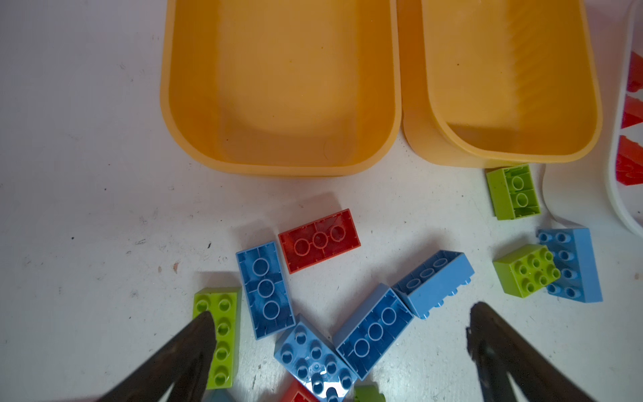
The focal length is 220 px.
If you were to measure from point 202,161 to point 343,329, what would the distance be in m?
0.17

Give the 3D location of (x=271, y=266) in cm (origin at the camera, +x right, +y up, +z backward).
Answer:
(-4.3, -5.3, -18.6)

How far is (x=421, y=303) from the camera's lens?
0.18 m

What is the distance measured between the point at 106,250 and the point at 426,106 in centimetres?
28.0

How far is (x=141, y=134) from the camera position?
201 millimetres

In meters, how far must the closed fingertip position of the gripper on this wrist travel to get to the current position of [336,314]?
0.12

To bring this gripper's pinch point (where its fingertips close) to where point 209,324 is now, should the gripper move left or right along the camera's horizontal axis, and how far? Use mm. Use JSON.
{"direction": "left", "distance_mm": 47}

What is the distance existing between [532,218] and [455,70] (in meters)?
0.17

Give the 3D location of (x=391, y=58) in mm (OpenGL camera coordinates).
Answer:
(52, 99, -172)

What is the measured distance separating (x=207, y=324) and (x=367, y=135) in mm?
178

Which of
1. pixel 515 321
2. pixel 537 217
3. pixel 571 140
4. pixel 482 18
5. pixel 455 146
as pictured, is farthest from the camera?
pixel 482 18

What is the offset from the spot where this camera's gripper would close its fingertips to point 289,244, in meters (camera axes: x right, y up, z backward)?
(-0.028, 0.013, -0.097)

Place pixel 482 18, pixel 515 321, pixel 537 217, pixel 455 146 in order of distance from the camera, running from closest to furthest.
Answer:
1. pixel 455 146
2. pixel 515 321
3. pixel 537 217
4. pixel 482 18

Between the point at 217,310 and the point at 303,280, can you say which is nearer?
the point at 217,310

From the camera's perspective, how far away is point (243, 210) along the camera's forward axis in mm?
205

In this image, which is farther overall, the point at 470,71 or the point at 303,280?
the point at 470,71

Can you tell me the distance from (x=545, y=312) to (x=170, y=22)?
40.7 cm

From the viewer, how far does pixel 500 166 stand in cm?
22.7

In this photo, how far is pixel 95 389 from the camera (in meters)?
0.17

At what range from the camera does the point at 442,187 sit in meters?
0.24

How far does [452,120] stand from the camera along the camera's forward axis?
0.802 feet

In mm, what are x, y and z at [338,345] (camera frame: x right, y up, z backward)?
(11, -110, -179)

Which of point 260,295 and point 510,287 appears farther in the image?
point 510,287

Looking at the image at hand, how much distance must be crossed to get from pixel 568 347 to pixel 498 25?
343 mm

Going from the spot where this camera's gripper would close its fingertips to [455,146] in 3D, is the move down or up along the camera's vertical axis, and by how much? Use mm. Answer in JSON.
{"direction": "up", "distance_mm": 87}

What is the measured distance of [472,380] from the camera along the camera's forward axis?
6.8cm

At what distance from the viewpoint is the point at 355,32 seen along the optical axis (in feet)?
0.79
